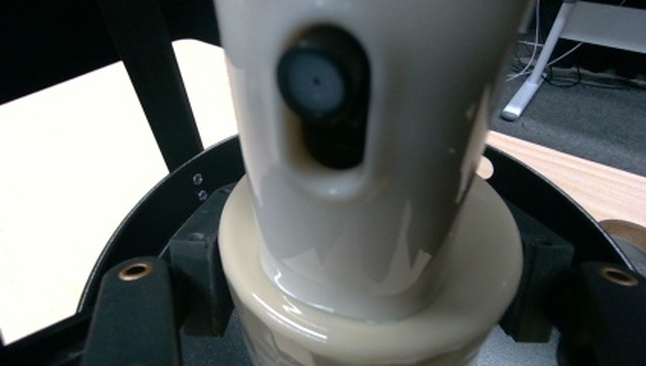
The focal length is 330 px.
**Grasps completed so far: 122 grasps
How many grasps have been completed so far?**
122 grasps

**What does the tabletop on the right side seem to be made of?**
It seems to be made of light wood or a wood-look laminate.

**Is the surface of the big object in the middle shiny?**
Yes, it's glossy.

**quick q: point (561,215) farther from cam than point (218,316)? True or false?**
true

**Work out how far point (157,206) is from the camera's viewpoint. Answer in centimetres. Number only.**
19.2

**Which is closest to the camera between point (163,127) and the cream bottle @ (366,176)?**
cream bottle @ (366,176)

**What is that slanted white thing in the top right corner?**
It looks like the white leg and foot of a desk or table standing on the floor.

